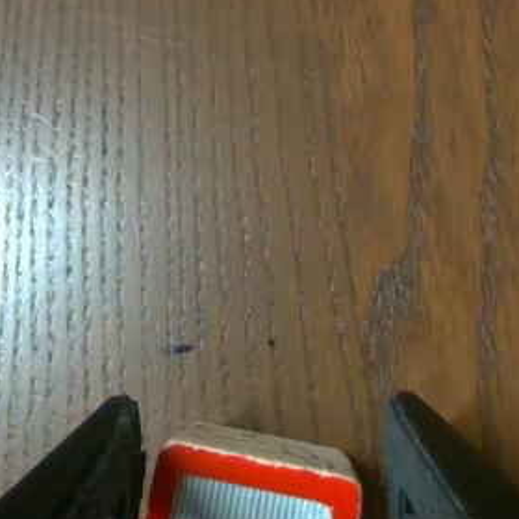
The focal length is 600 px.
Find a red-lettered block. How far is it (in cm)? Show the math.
Pixel: (256, 493)
Edges: (151, 491), (360, 491)
Size in the image = 360 - 151 = 209 px
Physical size: about 3.2 cm
Depth = focal length * physical size / size in the image = 600 * 3.2 / 209 = 9.2 cm
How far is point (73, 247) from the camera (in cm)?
12.6
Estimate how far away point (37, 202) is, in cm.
12.9
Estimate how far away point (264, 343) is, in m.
0.118
